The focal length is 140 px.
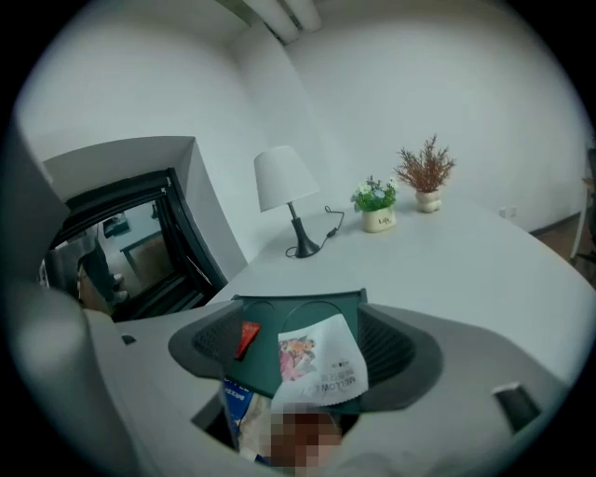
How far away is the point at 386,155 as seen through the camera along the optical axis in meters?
0.842

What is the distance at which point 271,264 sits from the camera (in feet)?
1.723

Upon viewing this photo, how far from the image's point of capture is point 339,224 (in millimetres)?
656

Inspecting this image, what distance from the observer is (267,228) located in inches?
30.51

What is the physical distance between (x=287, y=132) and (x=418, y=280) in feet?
3.533

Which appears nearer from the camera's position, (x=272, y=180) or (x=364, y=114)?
(x=272, y=180)

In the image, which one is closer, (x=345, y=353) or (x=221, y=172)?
(x=345, y=353)

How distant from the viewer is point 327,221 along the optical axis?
781 millimetres

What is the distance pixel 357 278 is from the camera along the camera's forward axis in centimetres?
30.6

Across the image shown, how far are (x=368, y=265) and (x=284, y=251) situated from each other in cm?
36.0

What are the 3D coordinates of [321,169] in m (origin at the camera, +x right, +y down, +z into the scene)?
(0.147, -0.455, 0.898)

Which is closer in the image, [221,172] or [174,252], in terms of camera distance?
[221,172]

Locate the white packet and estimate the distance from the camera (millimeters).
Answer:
(320,359), 109 millimeters

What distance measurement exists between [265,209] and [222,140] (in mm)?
507

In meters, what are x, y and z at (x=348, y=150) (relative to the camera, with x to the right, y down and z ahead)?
(0.359, -0.630, 0.912)

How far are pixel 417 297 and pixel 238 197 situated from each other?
71.2 cm

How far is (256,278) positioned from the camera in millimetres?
460

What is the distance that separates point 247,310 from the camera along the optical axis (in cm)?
21.6
